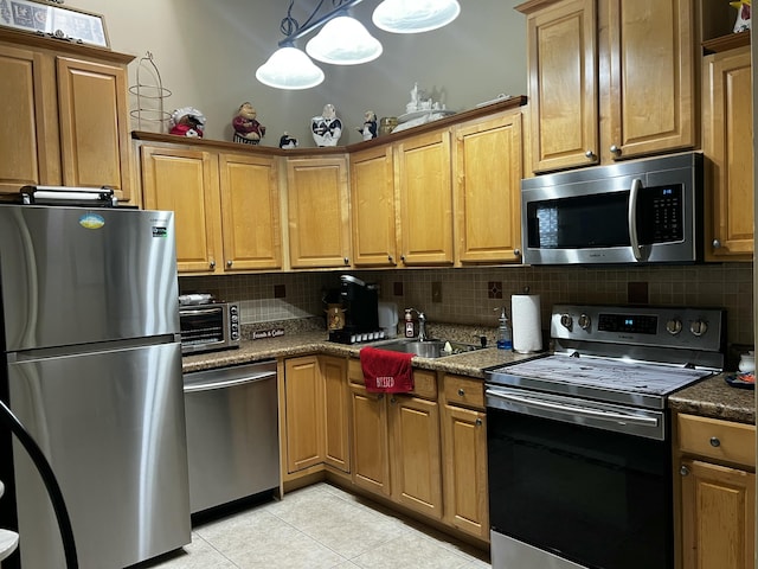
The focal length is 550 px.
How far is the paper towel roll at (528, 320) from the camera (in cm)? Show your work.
Endpoints: (525, 293), (527, 353)
Actual size ≈ 29.7 cm
Size in the image = √((527 − 525)² + (353 − 293)²) = 60 px
Distance = focal length × actual size / size in the image = 550 × 29.7 / 60 = 272.2 cm
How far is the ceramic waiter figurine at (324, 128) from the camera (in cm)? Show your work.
Endpoints: (327, 104), (327, 146)
Actual size ≈ 28.8 cm
Size in the image = 146 − 104 = 42 px
Distance = focal length × actual size / size in the image = 550 × 28.8 / 42 = 377.1 cm
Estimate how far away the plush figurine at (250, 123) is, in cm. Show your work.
Endpoints: (248, 102), (248, 144)
Actual size ≈ 27.2 cm
Size in the image = 144 − 102 = 42 px
Distance = focal length × actual size / size in the image = 550 × 27.2 / 42 = 356.2 cm
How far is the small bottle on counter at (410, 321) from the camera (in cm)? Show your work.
Endpoints: (410, 307), (410, 338)
Actual size ≈ 19.4 cm
Size in the image = 338 − 307 = 31 px
Distance = focal length × actual size / size in the image = 550 × 19.4 / 31 = 344.2 cm
